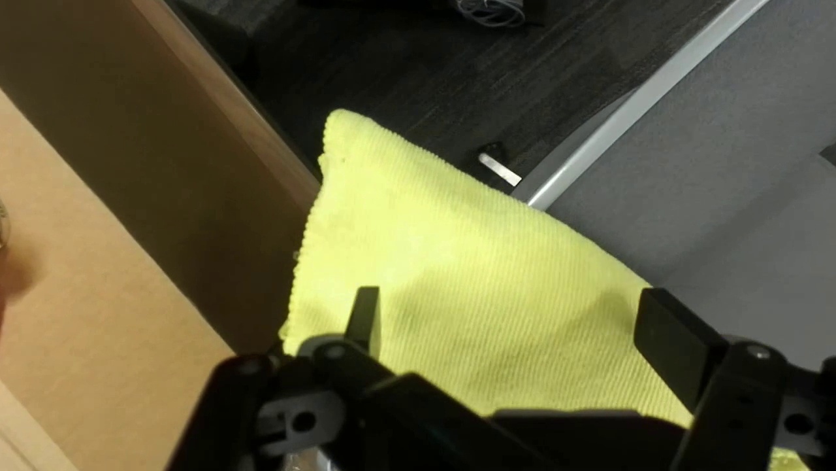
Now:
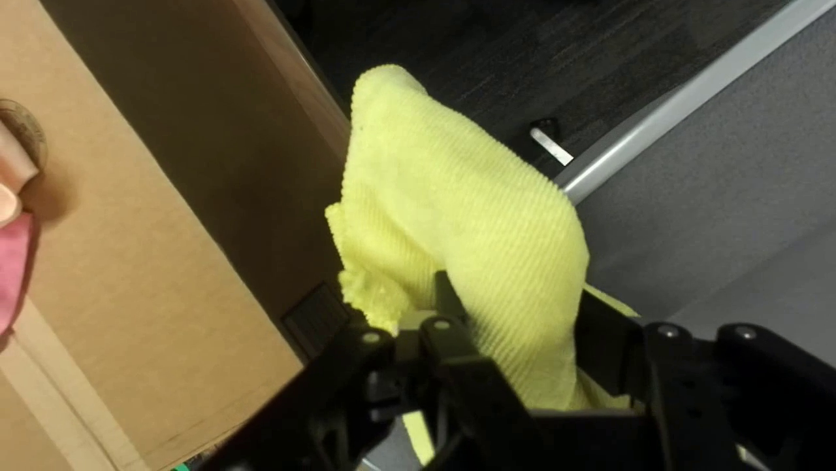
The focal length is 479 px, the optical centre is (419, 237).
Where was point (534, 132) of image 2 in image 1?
[482, 157]
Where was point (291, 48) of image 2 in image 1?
[241, 101]
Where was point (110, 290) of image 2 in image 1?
[81, 355]
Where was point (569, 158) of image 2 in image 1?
[518, 178]
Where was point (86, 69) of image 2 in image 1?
[46, 144]
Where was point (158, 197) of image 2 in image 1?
[126, 259]
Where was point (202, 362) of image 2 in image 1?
[181, 417]
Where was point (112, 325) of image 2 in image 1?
[85, 391]
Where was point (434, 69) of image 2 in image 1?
[380, 105]
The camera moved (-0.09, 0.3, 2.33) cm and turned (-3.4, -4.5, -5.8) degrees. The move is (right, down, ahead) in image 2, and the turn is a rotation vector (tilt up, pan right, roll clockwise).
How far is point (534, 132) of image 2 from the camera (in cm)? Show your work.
Same point in image 1: (482, 157)
Lens distortion: small
Without the rotation = (482, 157) rotated by (3.4, 4.5, 5.8) degrees = (531, 135)
Disparity in x = 531 - 534 = -3 px, too small to triangulate
Depth by eye ~ 112.4 cm
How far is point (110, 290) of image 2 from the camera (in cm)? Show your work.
Same point in image 1: (81, 355)
Lens distortion: small
Without the rotation = (81, 355) rotated by (3.4, 4.5, 5.8) degrees = (130, 290)
Disparity in x = 130 - 110 = 20 px
Pixels from centre = 130 - 419 = -289 px
Depth = (focal length * move right - pixels from centre * move ahead) / disparity = (479 * (-0.09) - (-289) * 2.33) / 20 = (-43.11 - (-673.37)) / 20 = 630.26 / 20 = 31.5 cm
